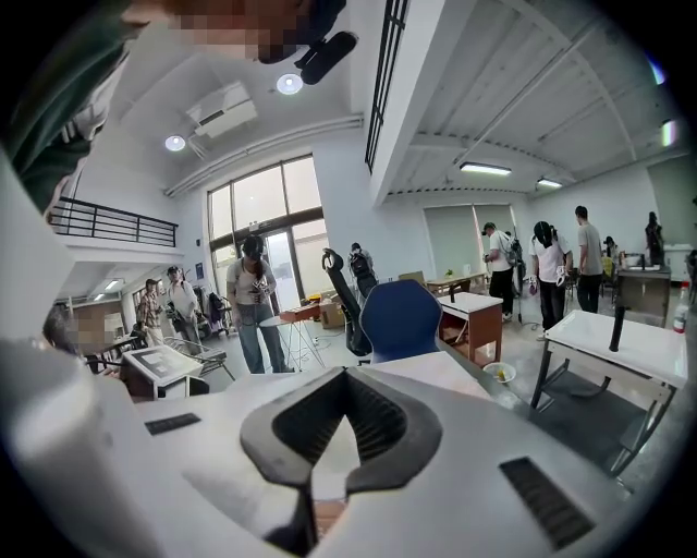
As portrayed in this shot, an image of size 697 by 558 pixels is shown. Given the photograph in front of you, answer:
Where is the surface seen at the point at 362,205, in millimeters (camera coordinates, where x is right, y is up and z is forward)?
(296, 1801, 3514)

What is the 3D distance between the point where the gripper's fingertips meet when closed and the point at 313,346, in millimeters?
2340

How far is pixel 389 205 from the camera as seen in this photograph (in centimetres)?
349.1

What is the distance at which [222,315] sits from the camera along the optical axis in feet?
11.728

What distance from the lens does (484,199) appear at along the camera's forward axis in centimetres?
339.9

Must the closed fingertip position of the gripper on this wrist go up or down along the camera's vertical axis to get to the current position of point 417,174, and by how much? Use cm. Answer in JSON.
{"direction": "up", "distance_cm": 212.9}

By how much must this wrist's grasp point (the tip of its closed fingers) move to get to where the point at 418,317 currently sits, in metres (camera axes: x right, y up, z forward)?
(0.380, -0.123, 0.727)

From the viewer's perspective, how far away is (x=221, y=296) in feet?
12.205

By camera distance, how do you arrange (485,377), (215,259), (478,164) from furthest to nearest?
(215,259) > (478,164) > (485,377)

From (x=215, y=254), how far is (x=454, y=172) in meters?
6.128

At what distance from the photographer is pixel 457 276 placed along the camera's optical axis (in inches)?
119.47

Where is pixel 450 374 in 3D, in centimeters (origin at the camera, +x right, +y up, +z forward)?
(22.0, -19.4, 29.8)

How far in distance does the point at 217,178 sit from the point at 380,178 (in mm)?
4453

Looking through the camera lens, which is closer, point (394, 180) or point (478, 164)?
point (478, 164)

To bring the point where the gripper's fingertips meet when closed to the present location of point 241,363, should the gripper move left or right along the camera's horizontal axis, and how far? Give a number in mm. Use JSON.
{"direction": "left", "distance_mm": 1639}

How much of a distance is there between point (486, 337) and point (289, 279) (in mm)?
3875

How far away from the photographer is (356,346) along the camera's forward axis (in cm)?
106.2

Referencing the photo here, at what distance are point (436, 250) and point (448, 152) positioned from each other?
2137 mm

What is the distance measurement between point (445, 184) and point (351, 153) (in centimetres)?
236.3

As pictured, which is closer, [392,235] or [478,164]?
[478,164]

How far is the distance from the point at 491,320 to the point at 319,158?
456.0 centimetres

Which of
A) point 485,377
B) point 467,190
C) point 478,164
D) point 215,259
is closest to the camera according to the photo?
point 485,377

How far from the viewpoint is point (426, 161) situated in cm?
221.0

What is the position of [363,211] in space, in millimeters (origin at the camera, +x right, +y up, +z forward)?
(319, 1643, 3525)

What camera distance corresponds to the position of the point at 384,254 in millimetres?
3571

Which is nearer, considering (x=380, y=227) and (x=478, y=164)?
(x=478, y=164)

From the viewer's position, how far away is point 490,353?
132.1cm
